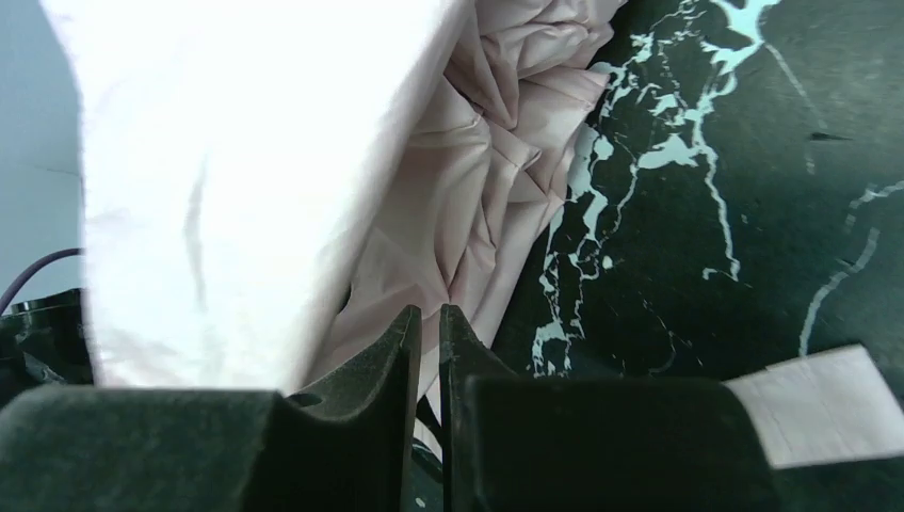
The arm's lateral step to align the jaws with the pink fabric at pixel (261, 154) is 36 mm to the left.
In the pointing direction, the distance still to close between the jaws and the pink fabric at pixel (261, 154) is 6 mm.
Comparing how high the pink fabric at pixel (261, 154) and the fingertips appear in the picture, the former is higher.
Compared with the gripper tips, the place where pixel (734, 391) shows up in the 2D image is lower.
